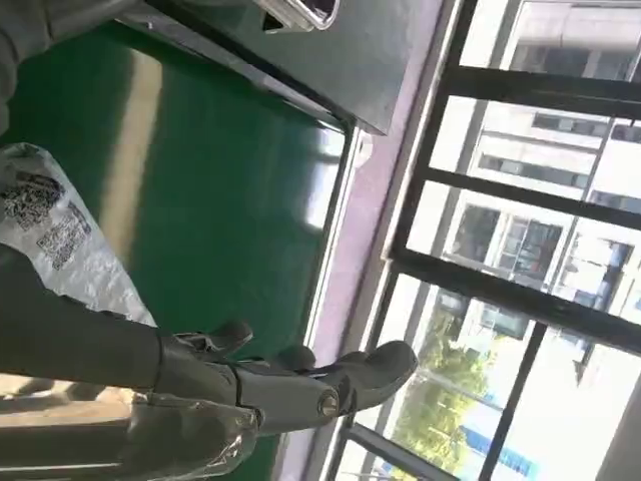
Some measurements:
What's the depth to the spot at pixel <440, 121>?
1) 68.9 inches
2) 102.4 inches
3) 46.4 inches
2

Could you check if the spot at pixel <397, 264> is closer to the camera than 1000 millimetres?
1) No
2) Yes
1

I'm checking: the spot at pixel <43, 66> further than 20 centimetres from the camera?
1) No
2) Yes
2

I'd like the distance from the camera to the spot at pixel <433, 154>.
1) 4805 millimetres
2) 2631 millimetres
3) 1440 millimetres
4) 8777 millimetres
2

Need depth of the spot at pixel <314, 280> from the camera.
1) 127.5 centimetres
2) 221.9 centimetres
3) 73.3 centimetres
3

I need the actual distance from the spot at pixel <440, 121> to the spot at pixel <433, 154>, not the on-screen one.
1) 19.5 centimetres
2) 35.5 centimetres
1

